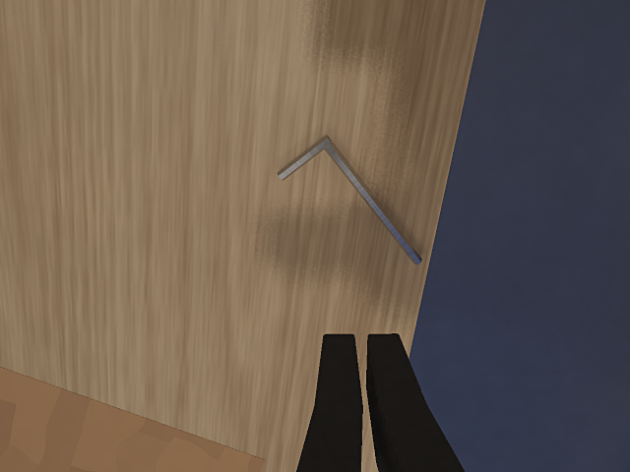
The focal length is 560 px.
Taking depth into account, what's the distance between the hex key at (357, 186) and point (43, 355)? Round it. Approximately 7 in.
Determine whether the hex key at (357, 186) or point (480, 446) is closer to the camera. The hex key at (357, 186).
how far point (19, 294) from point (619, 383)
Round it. Approximately 59 in.
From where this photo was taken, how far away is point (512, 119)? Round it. Approximately 45 in.
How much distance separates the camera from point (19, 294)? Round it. Approximately 10 in.
